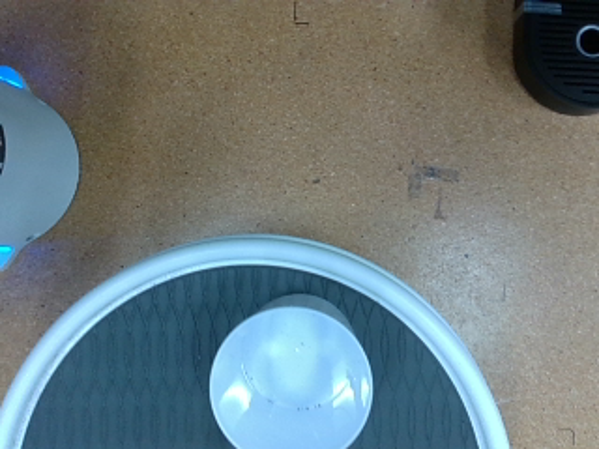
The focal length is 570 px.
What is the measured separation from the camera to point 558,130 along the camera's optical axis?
51.8cm

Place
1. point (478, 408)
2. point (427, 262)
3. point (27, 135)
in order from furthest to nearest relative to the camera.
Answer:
point (427, 262), point (27, 135), point (478, 408)

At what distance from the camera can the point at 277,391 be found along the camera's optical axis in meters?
0.299

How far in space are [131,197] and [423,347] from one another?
0.310 meters

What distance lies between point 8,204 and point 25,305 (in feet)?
0.373

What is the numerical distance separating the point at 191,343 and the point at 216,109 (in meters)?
0.256

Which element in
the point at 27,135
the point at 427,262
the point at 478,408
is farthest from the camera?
the point at 427,262

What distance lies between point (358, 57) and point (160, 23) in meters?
0.185

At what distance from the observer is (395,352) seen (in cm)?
33.7

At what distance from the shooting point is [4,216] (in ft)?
1.498

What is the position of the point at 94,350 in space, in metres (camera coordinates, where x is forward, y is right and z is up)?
(0.339, -0.126, -0.075)

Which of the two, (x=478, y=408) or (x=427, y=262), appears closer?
(x=478, y=408)

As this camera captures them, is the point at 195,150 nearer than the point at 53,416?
No

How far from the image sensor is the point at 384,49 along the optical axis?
0.525 metres

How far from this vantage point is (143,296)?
34.0cm

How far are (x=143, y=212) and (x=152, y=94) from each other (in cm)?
10.9

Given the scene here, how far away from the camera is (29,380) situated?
33.1cm

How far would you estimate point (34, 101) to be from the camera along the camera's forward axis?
0.504 metres

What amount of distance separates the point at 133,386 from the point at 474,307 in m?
0.305

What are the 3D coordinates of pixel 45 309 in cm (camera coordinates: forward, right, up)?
(51.8, -23.6, -7.7)

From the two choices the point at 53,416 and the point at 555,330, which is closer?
the point at 53,416

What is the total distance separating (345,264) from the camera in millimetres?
329

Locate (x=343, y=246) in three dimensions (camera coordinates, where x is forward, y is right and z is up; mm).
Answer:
(516, 31, -20)
